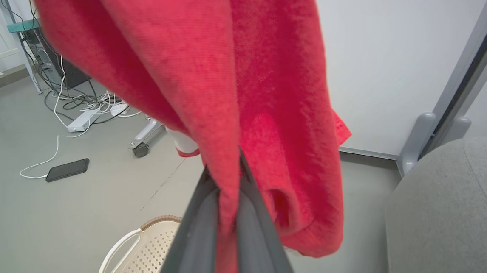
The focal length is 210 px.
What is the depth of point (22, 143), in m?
1.06
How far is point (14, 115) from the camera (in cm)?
134.5
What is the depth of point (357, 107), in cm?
59.3
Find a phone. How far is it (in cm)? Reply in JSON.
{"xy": [67, 170], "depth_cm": 84.8}
